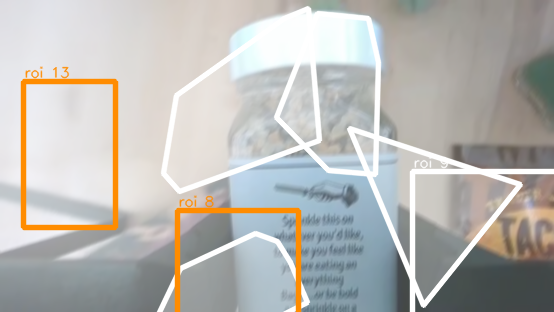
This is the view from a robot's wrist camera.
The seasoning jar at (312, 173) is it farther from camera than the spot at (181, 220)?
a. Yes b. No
b
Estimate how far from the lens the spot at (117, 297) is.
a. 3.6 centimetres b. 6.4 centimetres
a
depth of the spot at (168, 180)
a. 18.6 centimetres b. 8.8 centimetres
a
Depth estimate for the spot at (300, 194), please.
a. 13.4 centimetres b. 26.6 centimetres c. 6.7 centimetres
c
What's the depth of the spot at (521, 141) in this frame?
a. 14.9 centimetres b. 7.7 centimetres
a
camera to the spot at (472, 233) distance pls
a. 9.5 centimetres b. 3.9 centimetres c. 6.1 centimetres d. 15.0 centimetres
d
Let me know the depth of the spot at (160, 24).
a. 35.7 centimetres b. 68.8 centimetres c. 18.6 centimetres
c
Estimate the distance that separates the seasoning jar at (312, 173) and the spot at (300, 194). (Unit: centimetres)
0.6 centimetres
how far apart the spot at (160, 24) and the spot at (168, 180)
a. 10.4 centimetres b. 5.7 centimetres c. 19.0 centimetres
a
